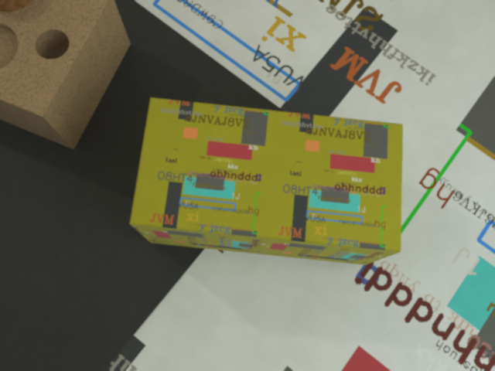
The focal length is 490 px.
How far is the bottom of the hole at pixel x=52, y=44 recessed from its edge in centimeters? 1.9
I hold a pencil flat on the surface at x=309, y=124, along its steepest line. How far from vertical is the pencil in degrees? 90
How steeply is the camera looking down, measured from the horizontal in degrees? 75
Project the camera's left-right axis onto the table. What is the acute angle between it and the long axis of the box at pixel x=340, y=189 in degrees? 6
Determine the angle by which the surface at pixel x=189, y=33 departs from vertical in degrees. 90
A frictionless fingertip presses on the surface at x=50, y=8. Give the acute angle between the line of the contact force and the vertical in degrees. 0
